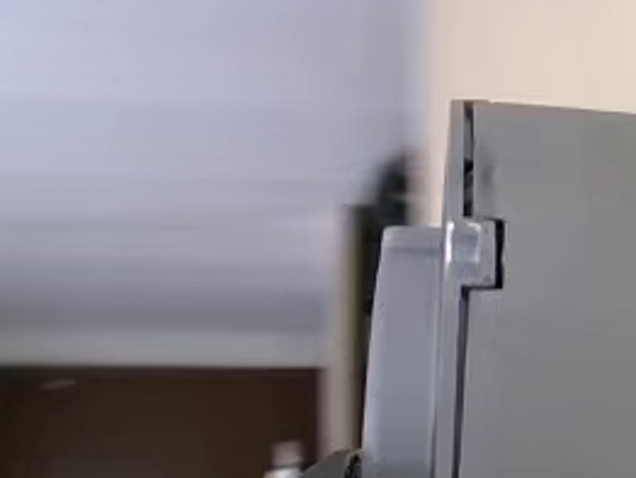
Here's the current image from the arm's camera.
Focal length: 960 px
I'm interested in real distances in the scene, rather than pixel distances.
spatial distance the spot at pixel (x=595, y=389) to the spot at pixel (x=345, y=459)	2.7 centimeters
the spot at pixel (x=595, y=389) depth from viewpoint	7.9 centimeters
the spot at pixel (x=569, y=270) depth estimate	8.5 centimeters
the spot at pixel (x=367, y=462) to the spot at pixel (x=586, y=343) dist	2.4 centimeters
viewer distance to the spot at pixel (x=489, y=107)	10.0 centimeters
Distance (the spot at pixel (x=564, y=360), the spot at pixel (x=489, y=107))	3.1 centimeters
the spot at pixel (x=586, y=343) depth estimate	8.1 centimeters
the spot at pixel (x=367, y=462) observed depth	9.0 centimeters
